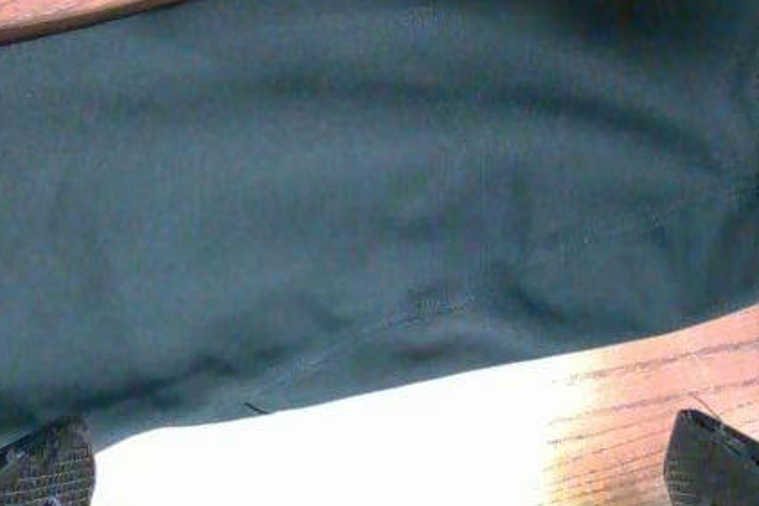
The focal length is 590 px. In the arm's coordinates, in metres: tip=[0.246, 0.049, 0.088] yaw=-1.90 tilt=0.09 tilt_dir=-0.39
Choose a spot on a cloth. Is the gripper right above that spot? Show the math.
Cloth: pixel (346, 180)
Where the gripper would land: (374, 251)
Offset right in the picture ≈ -0.009 m
Offset up in the picture ≈ 0.023 m
Picture right, in the arm's axes = (cos(yaw), sin(yaw)) = (cos(-1.90), sin(-1.90)) = (-0.323, -0.946)
Picture up, in the arm's axes = (-sin(yaw), cos(yaw)) = (0.946, -0.323)
Move = offset right × picture right + offset up × picture up = -0.009 × (-0.323, -0.946) + 0.023 × (0.946, -0.323) = (0.025, 0.001) m
Goal = tip + move = (0.246, 0.049) + (0.025, 0.001) = (0.271, 0.050) m
Distance to move = √(0.025² + 0.001²) = 0.025 m
Lined up (within 0.02 m)? 0.025 ≥ 0.02, so no
